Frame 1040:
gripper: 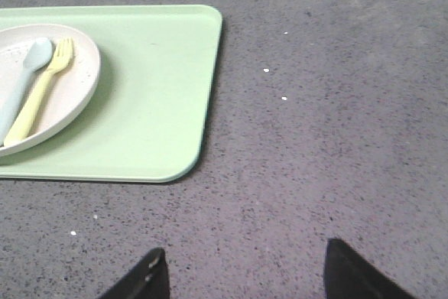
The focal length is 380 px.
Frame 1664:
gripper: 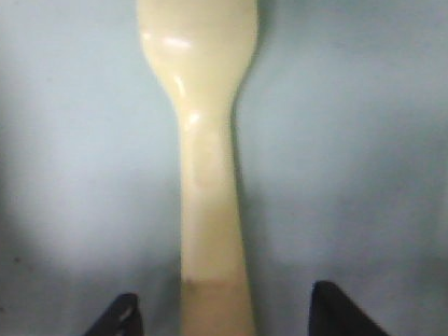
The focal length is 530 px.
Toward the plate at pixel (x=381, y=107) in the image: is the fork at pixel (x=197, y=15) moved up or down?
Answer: Down.
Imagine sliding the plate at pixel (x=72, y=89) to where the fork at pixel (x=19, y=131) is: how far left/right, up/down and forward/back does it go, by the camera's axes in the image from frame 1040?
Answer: 33 mm left, then 49 mm down, then 42 mm back.
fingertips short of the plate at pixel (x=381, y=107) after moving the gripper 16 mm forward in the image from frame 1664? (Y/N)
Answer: Y.
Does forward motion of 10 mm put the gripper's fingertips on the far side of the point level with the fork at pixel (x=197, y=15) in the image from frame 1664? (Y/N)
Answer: N.
